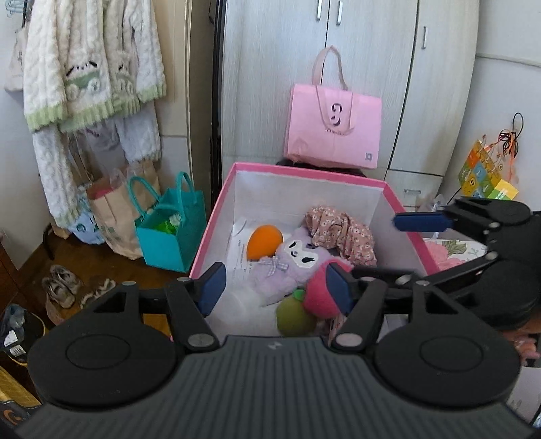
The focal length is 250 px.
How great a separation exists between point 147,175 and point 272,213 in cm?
79.7

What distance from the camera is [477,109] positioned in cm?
77.8

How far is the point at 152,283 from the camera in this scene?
1024 mm

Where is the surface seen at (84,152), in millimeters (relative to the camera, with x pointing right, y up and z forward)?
(-997, 295, 1040)

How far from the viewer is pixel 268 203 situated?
34.2 centimetres

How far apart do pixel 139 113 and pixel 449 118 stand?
1328 millimetres

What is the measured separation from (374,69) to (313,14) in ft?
0.994

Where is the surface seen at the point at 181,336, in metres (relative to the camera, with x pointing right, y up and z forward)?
(-0.025, -0.035, 0.060)

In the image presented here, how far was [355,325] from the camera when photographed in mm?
68

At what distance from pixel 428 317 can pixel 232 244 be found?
0.298m

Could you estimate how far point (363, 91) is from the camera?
2.734 feet

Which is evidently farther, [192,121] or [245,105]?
[192,121]

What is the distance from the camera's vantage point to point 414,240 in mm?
232

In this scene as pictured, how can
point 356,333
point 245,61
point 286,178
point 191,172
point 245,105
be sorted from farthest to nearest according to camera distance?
1. point 191,172
2. point 245,105
3. point 245,61
4. point 286,178
5. point 356,333

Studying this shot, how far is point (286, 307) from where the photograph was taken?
0.735 feet

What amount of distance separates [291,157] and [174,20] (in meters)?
0.738

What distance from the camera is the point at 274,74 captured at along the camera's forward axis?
2.635ft

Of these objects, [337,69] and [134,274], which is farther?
[134,274]

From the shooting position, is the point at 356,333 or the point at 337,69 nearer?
the point at 356,333

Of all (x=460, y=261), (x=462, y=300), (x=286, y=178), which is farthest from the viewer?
(x=460, y=261)

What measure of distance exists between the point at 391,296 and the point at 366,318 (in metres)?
0.024

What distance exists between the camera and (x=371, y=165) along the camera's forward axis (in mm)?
815

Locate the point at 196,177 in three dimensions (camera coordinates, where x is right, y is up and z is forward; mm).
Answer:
(-371, 154, 1189)
